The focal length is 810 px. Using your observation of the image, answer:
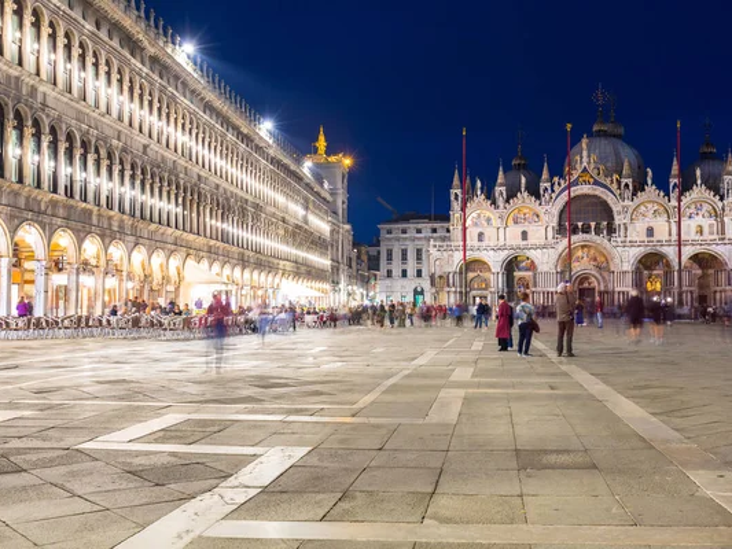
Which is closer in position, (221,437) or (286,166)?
(221,437)

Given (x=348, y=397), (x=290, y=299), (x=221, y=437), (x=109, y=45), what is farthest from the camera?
(x=290, y=299)

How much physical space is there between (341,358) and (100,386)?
294 inches

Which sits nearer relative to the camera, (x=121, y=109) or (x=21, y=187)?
(x=21, y=187)

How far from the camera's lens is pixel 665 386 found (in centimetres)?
1187

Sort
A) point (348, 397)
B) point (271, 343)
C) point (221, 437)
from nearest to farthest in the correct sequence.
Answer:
1. point (221, 437)
2. point (348, 397)
3. point (271, 343)

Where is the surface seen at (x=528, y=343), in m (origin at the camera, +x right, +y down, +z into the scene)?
(3.92, 1.68, 19.65)

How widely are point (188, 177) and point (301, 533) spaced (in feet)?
150

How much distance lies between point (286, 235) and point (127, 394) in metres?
63.1

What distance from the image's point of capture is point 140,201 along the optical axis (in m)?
41.1

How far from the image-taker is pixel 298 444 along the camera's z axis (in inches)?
281

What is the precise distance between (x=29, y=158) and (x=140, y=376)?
19.7 meters

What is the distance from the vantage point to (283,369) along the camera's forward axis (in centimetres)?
1527

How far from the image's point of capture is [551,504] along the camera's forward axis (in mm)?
4988

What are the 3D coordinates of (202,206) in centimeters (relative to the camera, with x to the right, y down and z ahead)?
(-1021, -425, 5093)

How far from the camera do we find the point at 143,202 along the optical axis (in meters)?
41.5

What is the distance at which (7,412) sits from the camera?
897 centimetres

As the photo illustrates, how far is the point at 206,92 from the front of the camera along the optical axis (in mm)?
51708

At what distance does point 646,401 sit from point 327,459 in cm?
526

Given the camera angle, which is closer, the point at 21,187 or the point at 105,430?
the point at 105,430

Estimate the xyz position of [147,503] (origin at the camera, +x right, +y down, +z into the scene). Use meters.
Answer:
(-1.36, 1.42, 5.08)

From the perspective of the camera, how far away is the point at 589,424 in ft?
26.9

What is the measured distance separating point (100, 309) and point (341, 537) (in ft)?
111
